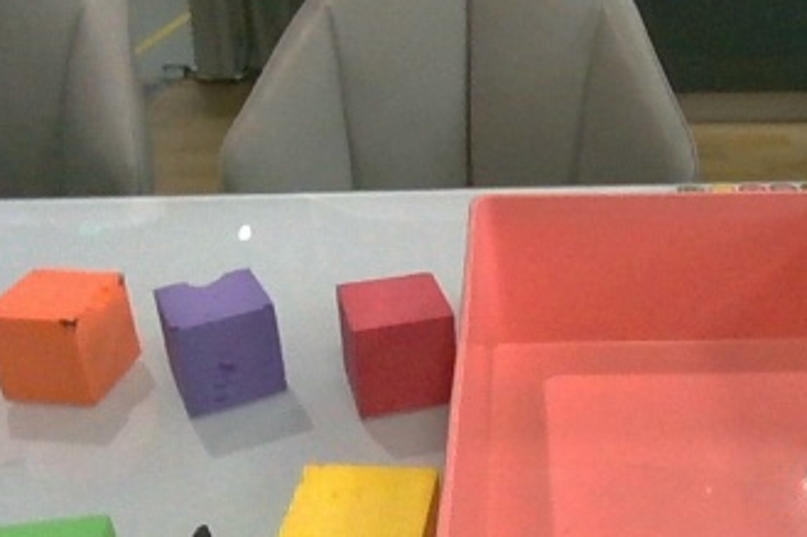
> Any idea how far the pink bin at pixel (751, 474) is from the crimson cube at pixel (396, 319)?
21.1 cm
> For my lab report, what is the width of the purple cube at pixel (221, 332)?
6.1 cm
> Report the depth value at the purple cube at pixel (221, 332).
55.6 cm
